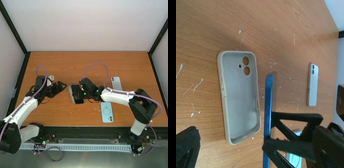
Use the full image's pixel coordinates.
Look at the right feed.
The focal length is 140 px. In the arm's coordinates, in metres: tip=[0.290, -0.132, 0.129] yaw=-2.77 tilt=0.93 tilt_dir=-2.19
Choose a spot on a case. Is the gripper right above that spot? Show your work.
Case: at (240, 96)
Going straight down, the gripper lands at: (186, 113)
Error right in the picture ≈ 0.092 m
Error up in the picture ≈ 0.017 m
Picture right, in the arm's axes = (cos(yaw), sin(yaw)) = (cos(-2.77), sin(-2.77)) = (-0.932, -0.363)
Picture up, in the arm's axes = (-sin(yaw), cos(yaw)) = (0.363, -0.932)
Move = error right × picture right + error up × picture up = 0.092 × (-0.932, -0.363) + 0.017 × (0.363, -0.932) = (-0.080, -0.049) m
Goal = tip + move = (0.290, -0.132) + (-0.080, -0.049) = (0.210, -0.181) m
Length of the move = √((-0.080)² + (-0.049)²) = 0.094 m
Lined up (within 0.02 m)? 0.094 ≥ 0.02, so no
